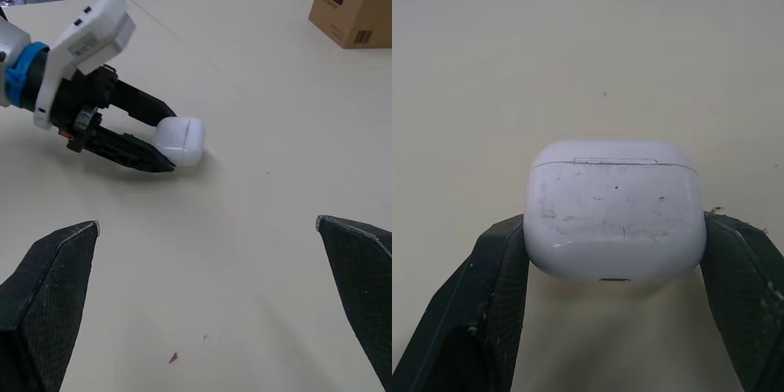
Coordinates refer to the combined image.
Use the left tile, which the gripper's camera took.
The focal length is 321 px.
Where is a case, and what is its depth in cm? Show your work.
Position in the image: (182, 140)
Opposite edges: (153, 140), (203, 143)
Apparent span = √((203 - 153)² + (143 - 140)²) = 50 px
Real span ≈ 4.4 cm
Distance from the camera = focal length · real span / apparent span = 321 · 4.4 / 50 = 28.2 cm
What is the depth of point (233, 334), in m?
0.18
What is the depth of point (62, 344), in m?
0.07
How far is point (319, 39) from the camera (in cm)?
50.5
